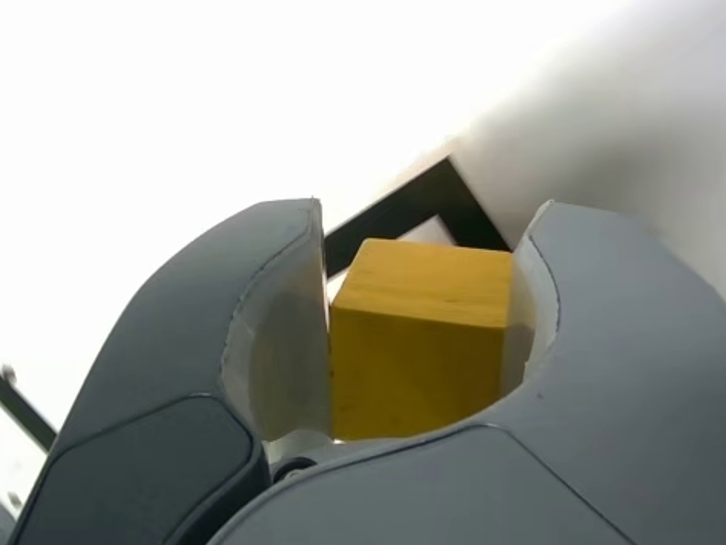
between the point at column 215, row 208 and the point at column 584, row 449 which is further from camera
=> The point at column 215, row 208.
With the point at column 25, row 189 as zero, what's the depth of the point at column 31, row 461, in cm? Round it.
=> 8 centimetres.
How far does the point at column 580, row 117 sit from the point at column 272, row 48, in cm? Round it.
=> 12 centimetres.
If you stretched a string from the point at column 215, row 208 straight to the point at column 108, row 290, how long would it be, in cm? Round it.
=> 8 centimetres.
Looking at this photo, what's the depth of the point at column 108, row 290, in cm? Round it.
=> 29 centimetres.
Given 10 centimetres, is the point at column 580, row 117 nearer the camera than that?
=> No.
